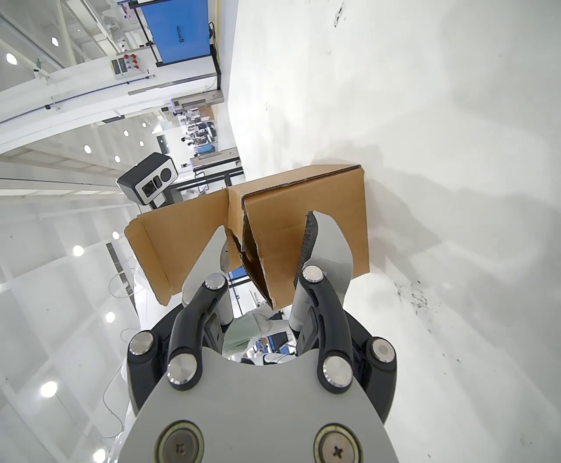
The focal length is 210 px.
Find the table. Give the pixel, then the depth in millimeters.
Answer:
(438, 132), 76 millimeters

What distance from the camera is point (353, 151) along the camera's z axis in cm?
13.4

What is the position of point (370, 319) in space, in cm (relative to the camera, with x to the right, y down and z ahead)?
(9.7, 8.0, 18.0)

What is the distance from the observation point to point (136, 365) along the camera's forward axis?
0.071 m

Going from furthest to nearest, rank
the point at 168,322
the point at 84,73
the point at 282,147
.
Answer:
the point at 84,73
the point at 282,147
the point at 168,322

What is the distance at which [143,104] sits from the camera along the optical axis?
10.967 ft

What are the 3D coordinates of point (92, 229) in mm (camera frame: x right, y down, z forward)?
(-3735, -26, 4716)

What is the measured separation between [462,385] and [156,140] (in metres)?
6.622

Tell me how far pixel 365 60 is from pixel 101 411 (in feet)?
19.341

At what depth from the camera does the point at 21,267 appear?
3.264 m

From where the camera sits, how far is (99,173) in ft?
16.397

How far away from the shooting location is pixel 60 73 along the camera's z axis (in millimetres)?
2796

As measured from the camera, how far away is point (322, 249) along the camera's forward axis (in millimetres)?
94

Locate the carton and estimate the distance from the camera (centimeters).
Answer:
[347,204], 13.3 centimeters

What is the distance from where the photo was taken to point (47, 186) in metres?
3.641

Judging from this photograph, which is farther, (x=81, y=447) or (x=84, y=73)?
(x=81, y=447)

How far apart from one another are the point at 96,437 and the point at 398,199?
6.127 metres

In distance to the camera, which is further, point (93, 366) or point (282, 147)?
point (93, 366)

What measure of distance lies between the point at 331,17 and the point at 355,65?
3.3cm
